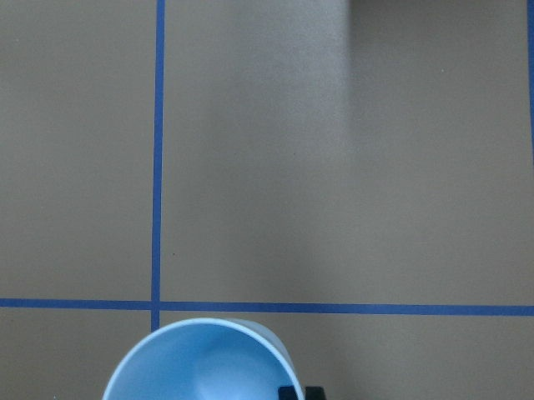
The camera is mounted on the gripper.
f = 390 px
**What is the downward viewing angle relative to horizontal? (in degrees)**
82°

